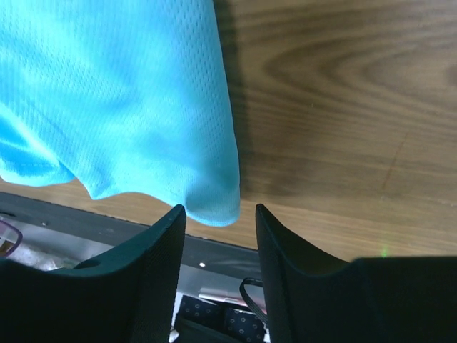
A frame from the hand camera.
[request] Work out how far left or right the cloth at (115,101) is from the claw.
A: 3.9 cm to the left
B: 3.9 cm to the right
[reply] A
[request] If the hand keeps moving straight where it points, how far until the fingertips are level with the cloth at (115,101)?
[reply] 1.0 cm.
